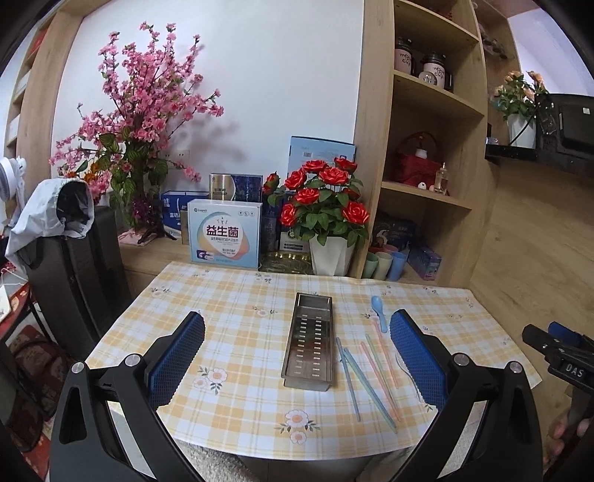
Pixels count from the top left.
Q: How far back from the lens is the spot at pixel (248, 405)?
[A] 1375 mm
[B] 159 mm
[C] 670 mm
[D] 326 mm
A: [D] 326 mm
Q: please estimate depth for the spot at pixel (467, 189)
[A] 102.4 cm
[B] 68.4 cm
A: [B] 68.4 cm
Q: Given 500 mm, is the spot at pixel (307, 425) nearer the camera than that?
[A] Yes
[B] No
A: [A] Yes
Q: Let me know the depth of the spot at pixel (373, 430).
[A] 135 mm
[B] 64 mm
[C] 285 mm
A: [C] 285 mm
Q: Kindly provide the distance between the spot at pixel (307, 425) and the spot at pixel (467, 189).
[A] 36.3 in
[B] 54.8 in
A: [A] 36.3 in
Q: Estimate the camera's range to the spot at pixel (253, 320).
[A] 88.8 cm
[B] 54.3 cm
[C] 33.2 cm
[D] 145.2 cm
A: [B] 54.3 cm
